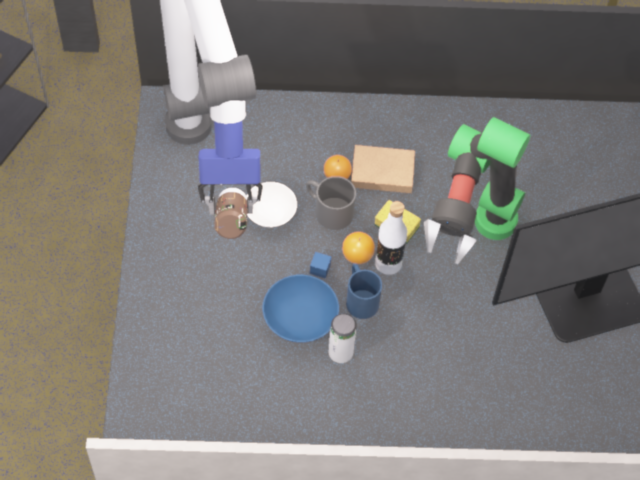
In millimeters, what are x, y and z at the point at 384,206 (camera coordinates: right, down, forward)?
(146, -76, 2982)

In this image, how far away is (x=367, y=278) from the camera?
2856mm

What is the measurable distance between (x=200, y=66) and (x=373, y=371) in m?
0.799

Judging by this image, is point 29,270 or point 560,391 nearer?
point 560,391

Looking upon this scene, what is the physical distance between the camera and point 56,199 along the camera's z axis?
376.5 cm

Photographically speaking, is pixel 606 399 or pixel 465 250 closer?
pixel 465 250

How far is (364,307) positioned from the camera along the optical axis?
9.267ft

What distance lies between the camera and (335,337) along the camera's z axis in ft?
8.919

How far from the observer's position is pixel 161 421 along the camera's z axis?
8.960 feet

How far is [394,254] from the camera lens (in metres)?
2.856

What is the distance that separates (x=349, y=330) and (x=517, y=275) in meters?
0.361

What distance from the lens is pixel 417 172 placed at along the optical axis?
3076 mm

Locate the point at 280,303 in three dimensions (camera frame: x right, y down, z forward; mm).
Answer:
(-86, 139, 2873)

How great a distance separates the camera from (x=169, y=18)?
2790mm

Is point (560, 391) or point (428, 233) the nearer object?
point (428, 233)

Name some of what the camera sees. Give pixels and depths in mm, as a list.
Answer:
- bowl [273,205]: 3011 mm

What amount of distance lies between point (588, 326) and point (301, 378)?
0.639 m

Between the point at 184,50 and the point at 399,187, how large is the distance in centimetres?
58.4
